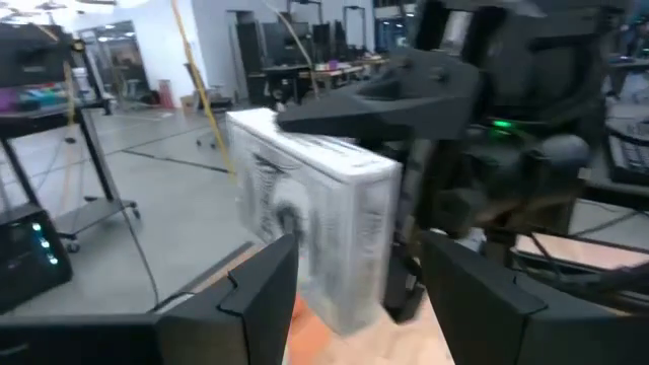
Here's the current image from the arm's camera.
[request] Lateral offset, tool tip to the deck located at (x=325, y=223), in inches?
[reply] 0.4 inches left.
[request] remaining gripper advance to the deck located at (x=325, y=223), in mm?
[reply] 5 millimetres.
